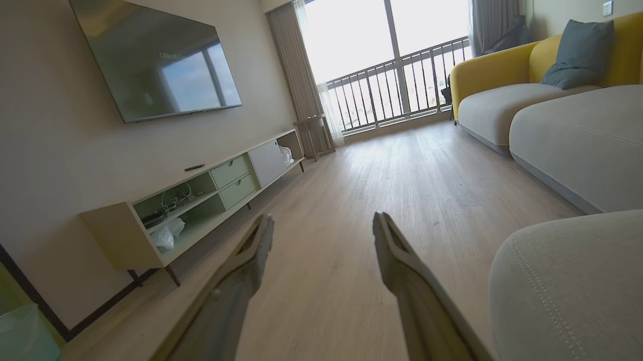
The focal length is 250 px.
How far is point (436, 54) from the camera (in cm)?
317.3
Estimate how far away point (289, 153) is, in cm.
256.7
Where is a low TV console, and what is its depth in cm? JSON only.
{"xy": [226, 182], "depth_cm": 167.7}
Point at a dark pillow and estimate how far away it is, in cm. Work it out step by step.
Location: (579, 69)
Edges: (570, 87), (589, 22)
Span in the image = sqrt((589 - 570)^2 + (87 - 22)^2) = 68 px
Actual span ≈ 34.3 cm
Depth = focal length * actual span / span in the image = 250 * 34.3 / 68 = 126.1 cm
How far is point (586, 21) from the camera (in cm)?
171.6
